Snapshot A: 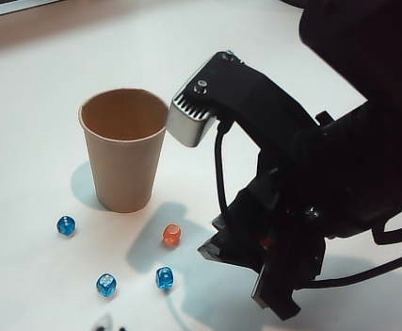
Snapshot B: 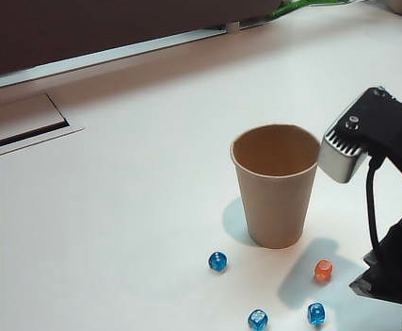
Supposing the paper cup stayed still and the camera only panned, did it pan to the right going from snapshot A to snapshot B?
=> no
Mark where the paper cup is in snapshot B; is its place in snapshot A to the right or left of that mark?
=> left
